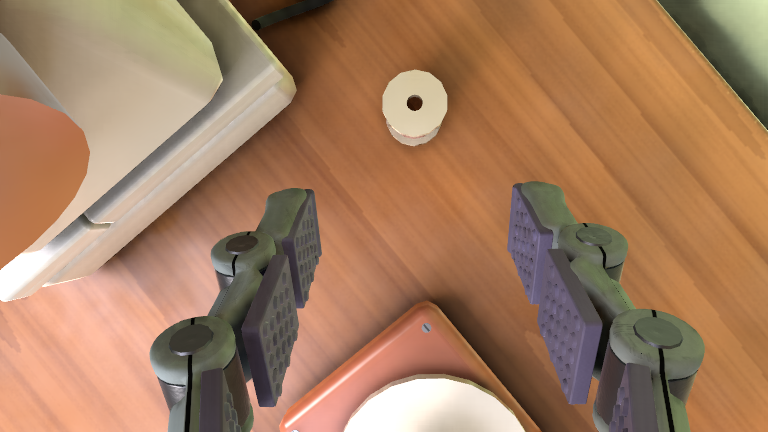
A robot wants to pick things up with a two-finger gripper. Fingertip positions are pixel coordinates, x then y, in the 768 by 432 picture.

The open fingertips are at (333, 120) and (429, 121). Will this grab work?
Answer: No

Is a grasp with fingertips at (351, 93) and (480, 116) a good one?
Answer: Yes

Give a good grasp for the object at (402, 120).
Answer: [[365, 112], [462, 115]]

